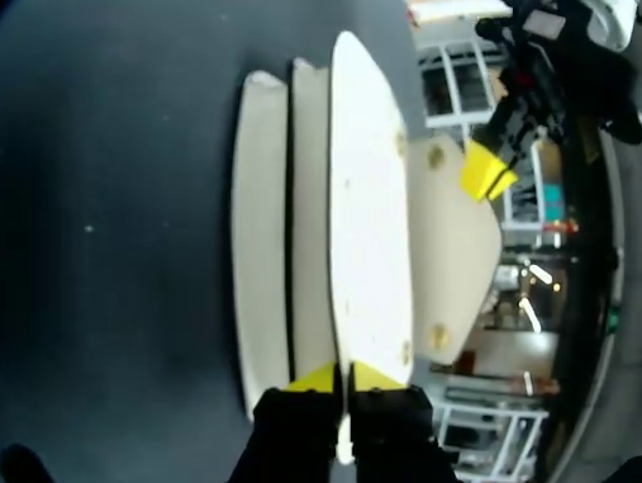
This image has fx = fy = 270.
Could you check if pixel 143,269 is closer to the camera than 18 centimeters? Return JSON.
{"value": true}
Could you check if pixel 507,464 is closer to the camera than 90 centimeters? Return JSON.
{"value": false}
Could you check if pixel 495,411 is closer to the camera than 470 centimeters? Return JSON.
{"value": true}
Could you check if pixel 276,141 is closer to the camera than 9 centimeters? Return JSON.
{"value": false}
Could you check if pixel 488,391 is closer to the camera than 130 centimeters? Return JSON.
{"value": false}
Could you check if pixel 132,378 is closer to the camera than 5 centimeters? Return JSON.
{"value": false}
